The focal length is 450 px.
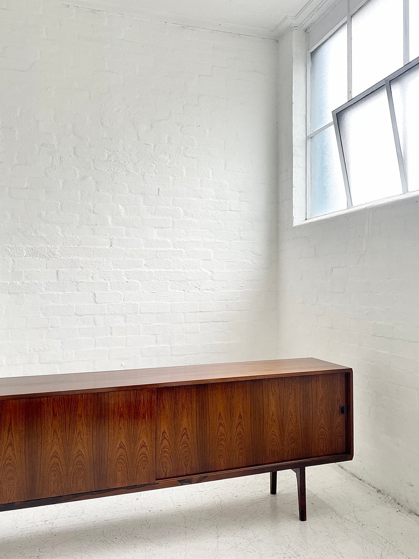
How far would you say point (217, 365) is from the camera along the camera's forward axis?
7.88 ft

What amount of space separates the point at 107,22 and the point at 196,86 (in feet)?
2.49

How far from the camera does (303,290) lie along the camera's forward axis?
3.30 meters

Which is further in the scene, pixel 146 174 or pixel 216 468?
pixel 146 174

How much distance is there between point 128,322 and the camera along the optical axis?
128 inches

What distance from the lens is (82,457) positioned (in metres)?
1.92

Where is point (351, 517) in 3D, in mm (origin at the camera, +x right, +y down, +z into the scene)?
(707, 1181, 2242)

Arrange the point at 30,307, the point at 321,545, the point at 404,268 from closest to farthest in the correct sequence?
the point at 321,545 < the point at 404,268 < the point at 30,307

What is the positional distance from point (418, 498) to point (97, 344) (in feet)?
7.08

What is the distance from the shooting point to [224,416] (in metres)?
2.11

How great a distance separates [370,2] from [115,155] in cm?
190

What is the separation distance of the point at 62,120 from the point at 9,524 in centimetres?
248

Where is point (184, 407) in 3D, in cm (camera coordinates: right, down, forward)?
(-12, 58, 205)

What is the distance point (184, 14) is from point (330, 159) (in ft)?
4.92

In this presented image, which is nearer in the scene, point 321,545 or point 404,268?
point 321,545

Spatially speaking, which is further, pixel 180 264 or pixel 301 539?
pixel 180 264

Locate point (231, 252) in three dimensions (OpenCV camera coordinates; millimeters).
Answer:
(169, -210, 3516)

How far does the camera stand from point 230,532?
2115 mm

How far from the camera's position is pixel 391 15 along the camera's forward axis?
257cm

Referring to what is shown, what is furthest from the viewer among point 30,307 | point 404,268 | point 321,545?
point 30,307

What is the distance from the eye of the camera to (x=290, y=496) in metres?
2.48

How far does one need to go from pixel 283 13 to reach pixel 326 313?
220 cm

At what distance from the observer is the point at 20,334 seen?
9.98 ft
